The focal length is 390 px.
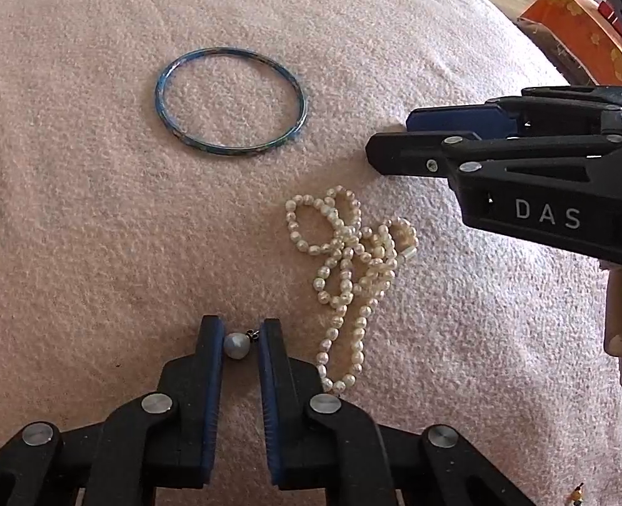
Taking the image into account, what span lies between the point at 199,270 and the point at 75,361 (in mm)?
52

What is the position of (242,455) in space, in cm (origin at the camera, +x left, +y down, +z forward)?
(1.9, 6.3, 10.6)

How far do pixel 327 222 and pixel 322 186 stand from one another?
18 mm

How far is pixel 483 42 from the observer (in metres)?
0.283

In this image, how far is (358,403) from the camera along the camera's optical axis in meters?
0.125

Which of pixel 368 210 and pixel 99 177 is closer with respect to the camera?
pixel 99 177

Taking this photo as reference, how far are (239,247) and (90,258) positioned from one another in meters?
0.052

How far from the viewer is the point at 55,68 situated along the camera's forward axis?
140 millimetres

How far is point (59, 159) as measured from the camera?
12.4cm

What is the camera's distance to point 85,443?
2.43 inches

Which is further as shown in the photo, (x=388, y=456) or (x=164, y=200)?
(x=164, y=200)

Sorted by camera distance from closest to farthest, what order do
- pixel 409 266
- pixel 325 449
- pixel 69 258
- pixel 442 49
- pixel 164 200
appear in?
pixel 325 449 → pixel 69 258 → pixel 164 200 → pixel 409 266 → pixel 442 49

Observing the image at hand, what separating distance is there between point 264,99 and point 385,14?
15.5 cm

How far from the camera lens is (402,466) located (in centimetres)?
6.8

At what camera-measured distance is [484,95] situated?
23.6 cm

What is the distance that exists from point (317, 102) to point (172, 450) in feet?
0.530

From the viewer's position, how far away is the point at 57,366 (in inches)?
3.83

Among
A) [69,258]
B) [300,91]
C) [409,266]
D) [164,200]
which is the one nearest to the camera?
[69,258]

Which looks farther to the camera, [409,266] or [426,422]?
[409,266]

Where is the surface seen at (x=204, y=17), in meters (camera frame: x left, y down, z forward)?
(0.055, -0.134, 0.184)

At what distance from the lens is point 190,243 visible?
12.9 cm

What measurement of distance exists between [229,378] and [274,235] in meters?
0.054

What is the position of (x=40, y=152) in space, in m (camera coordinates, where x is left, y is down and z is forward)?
(0.106, -0.040, 0.122)
